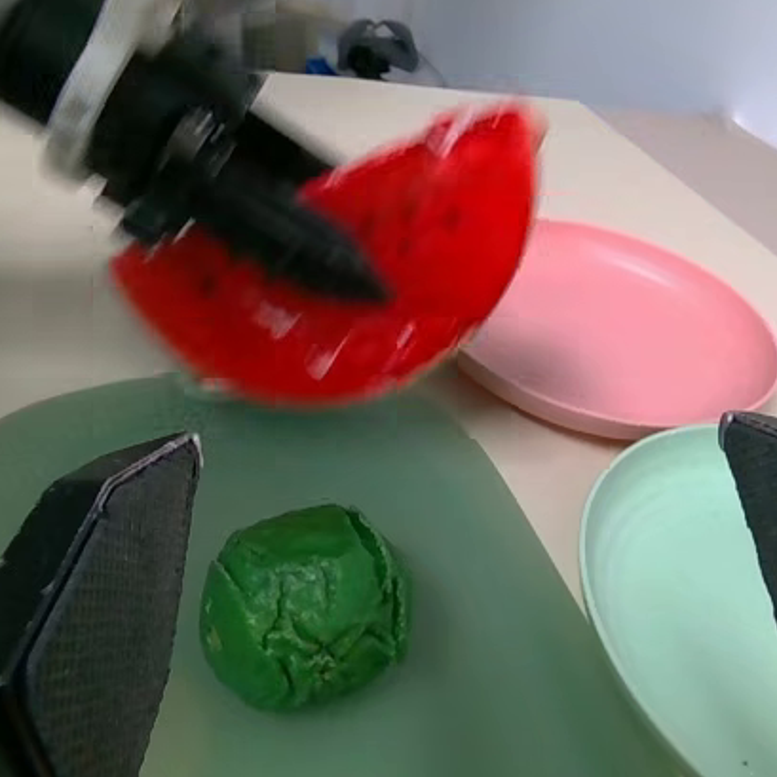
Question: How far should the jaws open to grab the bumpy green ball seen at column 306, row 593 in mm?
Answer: Looks like 58 millimeters.

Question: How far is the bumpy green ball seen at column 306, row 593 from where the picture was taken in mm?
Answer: Around 194 millimeters.

